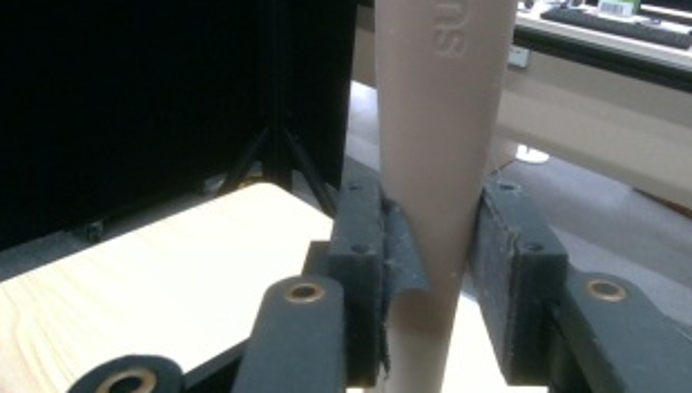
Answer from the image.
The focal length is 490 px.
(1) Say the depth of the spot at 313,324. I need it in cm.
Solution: Estimated at 6.5 cm.
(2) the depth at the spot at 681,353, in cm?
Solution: Somewhere near 5.7 cm.
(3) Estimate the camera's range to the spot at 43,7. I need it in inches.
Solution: Looks like 44.5 in.
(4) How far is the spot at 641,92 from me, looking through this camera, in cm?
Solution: Estimated at 135.1 cm.
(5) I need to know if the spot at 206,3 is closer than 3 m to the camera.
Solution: yes
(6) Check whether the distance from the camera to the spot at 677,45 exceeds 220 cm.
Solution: no
